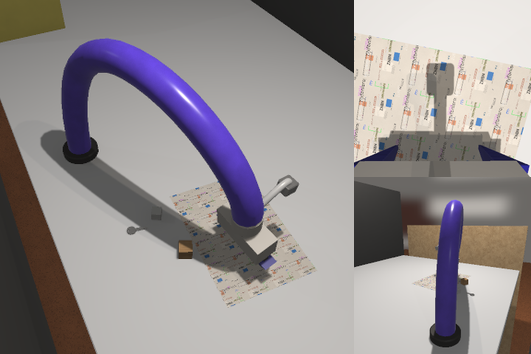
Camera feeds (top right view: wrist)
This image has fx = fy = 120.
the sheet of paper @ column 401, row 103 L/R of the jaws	Left
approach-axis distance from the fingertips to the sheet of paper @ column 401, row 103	2.2 centimeters
